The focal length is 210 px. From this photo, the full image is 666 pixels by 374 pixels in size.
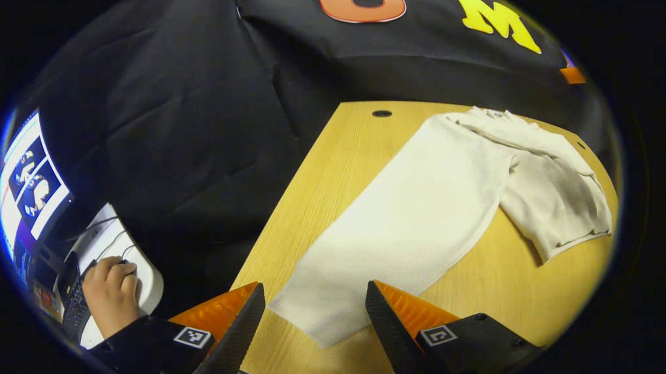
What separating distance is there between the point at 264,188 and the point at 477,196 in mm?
654

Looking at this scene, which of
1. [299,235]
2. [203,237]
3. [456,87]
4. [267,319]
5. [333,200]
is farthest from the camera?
[203,237]

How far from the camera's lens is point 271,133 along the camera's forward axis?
25.91 inches

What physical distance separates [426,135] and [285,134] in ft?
1.606

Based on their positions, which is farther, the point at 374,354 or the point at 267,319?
the point at 267,319

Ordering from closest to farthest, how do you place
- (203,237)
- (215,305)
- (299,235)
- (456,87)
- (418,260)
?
(215,305)
(418,260)
(299,235)
(456,87)
(203,237)

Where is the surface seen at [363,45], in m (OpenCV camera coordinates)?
(0.102, -0.493, 0.494)

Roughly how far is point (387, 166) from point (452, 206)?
11.4 cm

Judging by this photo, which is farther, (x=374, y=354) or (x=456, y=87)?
(x=456, y=87)

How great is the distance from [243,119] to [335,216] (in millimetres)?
519

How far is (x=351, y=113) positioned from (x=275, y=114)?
263 millimetres

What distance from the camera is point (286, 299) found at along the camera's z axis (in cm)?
15.0

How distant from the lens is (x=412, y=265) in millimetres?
165

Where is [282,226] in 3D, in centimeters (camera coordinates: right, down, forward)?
(-5.8, 5.1, 22.9)

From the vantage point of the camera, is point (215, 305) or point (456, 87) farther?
point (456, 87)

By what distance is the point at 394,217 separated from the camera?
21.5 centimetres

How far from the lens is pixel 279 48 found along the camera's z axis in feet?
1.727

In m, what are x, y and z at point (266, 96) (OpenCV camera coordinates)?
(-0.207, -0.337, 0.592)

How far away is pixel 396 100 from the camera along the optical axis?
2.041ft

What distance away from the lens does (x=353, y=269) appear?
0.559 ft

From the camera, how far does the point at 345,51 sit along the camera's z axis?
1.705 feet

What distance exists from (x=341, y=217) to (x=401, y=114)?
402mm

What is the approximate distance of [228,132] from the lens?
55.5cm
